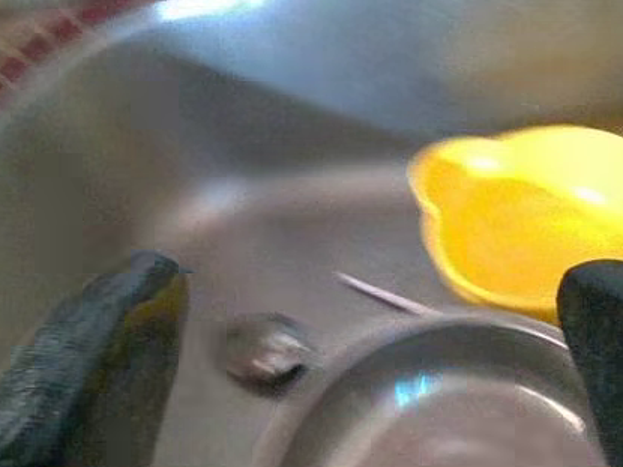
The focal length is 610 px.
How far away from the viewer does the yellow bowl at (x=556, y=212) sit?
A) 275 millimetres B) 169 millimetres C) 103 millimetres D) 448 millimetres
A) 275 millimetres
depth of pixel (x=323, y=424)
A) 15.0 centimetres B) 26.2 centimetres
B) 26.2 centimetres
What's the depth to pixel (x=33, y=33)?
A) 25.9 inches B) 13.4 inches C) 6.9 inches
B) 13.4 inches
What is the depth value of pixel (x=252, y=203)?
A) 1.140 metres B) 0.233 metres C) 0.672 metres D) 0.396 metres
D) 0.396 metres
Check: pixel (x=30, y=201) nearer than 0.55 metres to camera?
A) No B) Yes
B) Yes
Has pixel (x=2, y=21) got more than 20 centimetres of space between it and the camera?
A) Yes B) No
A) Yes
